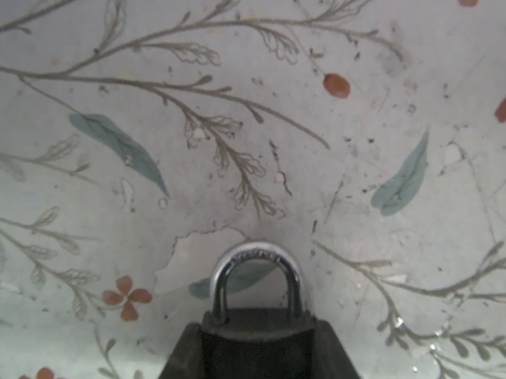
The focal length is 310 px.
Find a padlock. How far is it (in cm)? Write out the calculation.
Position in the image: (256, 341)
Opposite edges: (201, 333), (314, 333)
Size in the image = 314 - 201 = 113 px
Actual size ≈ 3.1 cm
Depth = focal length · actual size / size in the image = 310 · 3.1 / 113 = 8.5 cm
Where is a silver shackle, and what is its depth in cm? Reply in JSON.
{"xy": [256, 249], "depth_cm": 9.4}
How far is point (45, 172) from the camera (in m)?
0.09
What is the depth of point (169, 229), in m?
0.10
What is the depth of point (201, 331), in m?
0.09
